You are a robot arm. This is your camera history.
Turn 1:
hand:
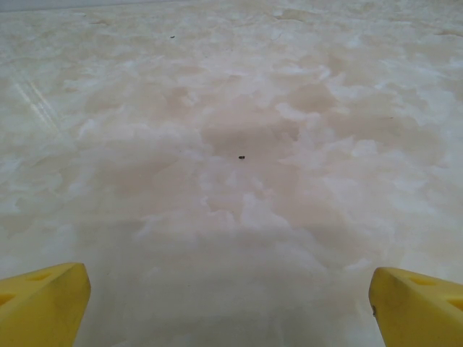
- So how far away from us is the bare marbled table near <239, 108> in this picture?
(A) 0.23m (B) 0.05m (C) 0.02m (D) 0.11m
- A
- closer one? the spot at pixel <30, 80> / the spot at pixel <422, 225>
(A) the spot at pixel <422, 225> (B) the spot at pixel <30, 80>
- A
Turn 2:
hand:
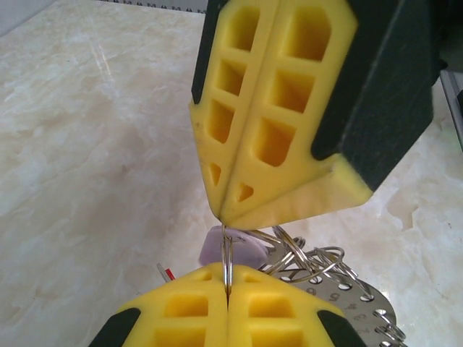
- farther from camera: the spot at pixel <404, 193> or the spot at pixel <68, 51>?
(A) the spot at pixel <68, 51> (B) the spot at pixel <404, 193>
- A
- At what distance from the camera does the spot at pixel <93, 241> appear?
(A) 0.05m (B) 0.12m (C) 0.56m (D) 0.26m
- D
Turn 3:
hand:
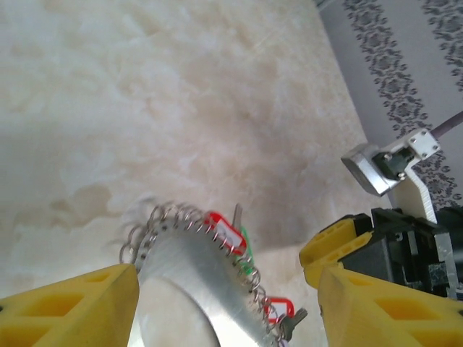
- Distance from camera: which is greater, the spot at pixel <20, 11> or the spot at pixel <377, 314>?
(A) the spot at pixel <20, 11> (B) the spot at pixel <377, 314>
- A
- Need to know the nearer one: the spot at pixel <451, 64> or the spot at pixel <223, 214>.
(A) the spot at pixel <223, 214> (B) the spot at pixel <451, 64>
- A
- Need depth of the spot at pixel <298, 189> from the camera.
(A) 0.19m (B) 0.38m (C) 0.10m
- B
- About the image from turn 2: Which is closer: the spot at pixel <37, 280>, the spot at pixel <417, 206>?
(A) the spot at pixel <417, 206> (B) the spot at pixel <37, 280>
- B
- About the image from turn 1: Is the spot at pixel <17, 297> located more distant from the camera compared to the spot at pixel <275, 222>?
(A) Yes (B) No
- B
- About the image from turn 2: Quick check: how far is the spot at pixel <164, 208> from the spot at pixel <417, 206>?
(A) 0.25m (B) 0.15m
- A
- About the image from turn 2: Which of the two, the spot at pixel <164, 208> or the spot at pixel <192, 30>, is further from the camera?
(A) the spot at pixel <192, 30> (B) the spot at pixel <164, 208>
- A
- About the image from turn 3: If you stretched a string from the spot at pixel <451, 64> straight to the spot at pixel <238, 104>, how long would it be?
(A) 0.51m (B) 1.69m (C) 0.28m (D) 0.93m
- A
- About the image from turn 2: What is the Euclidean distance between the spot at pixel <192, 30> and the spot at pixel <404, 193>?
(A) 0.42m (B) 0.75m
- A
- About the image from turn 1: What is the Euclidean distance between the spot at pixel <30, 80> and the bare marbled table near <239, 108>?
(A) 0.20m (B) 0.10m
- A
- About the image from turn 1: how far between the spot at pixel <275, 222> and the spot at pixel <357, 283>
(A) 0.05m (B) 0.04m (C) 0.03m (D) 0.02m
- A
